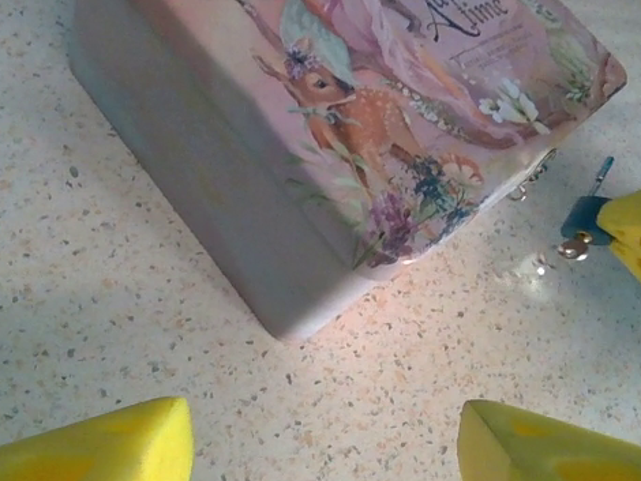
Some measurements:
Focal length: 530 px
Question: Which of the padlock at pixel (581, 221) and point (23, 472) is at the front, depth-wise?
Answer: point (23, 472)

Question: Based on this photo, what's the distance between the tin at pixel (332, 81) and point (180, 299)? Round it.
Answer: 10 centimeters

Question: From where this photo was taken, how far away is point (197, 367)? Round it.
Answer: 21 centimeters

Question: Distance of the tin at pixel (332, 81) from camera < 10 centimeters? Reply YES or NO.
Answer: NO

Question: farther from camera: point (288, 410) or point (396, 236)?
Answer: point (288, 410)

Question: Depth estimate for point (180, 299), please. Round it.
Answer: 22 centimeters

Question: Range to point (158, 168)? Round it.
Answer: 23 centimeters

